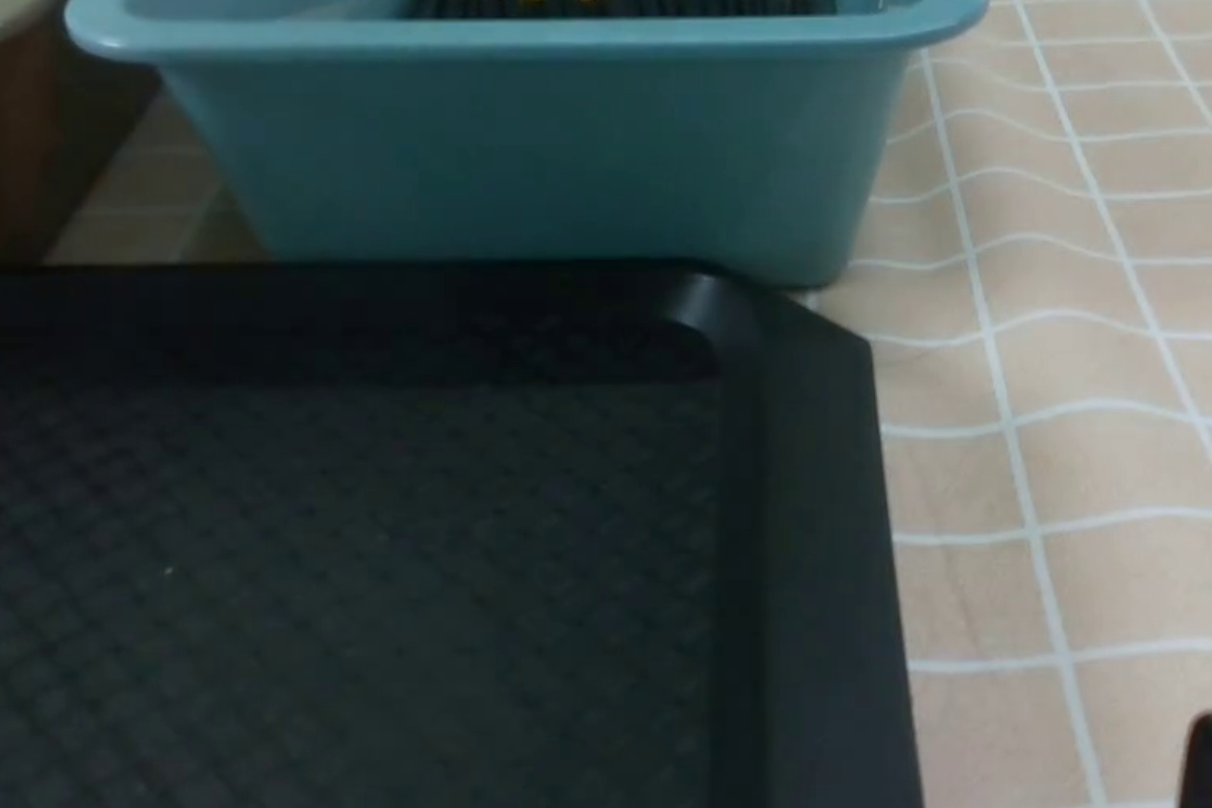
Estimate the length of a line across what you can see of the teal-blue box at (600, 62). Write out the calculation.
True span ≈ 18.8 cm
Endpoints: (132, 62), (908, 62)
Span in the image = 908 - 132 = 776 px
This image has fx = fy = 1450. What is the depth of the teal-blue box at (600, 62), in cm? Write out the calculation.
Distance from the camera = focal length * true span / span in the image = 1450 * 18.8 / 776 = 35.1 cm
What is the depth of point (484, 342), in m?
0.40
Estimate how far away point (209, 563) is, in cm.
33.6
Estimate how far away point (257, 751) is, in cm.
29.3
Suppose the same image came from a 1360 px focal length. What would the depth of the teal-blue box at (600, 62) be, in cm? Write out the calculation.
Distance from the camera = focal length * true span / span in the image = 1360 * 18.8 / 776 = 32.9 cm
